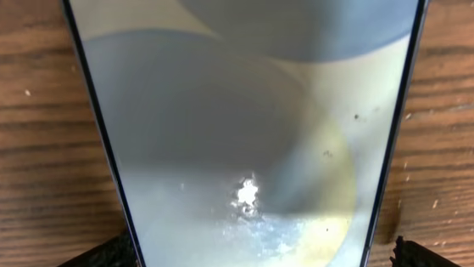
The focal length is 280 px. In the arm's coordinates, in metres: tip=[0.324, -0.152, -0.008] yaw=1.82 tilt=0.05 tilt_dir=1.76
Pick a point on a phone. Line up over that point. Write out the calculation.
Phone: at (247, 89)
Going straight down, the gripper lands at: (263, 251)
Gap right in the picture ≈ -0.004 m
Gap up in the picture ≈ 0.056 m
Picture right, in the arm's axes = (cos(yaw), sin(yaw)) = (cos(1.82), sin(1.82)) = (-0.247, 0.969)
Picture up, in the arm's axes = (-sin(yaw), cos(yaw)) = (-0.969, -0.247)
Move = gap right · picture right + gap up · picture up = -0.004 · (-0.247, 0.969) + 0.056 · (-0.969, -0.247) = (-0.053, -0.018) m
Goal = tip + move = (0.324, -0.152) + (-0.053, -0.018) = (0.271, -0.170) m
Length of the move = √((-0.053)² + (-0.018)²) = 0.056 m
Lined up before moving (within 0.02 m)? 0.056 ≥ 0.02, so no
